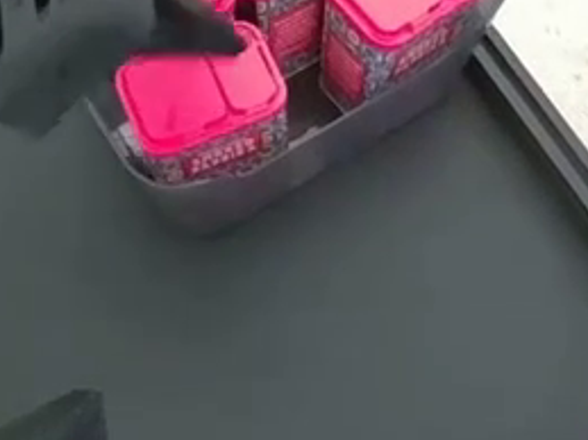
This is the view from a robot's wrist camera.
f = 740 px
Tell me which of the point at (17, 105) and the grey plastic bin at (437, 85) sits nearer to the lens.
point at (17, 105)
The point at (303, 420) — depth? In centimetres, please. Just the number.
34.9
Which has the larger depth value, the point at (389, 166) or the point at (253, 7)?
point at (389, 166)
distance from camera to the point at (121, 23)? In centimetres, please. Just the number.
19.0
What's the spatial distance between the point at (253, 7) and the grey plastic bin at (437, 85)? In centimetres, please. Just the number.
10.6
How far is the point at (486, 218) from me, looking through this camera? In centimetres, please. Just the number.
38.8
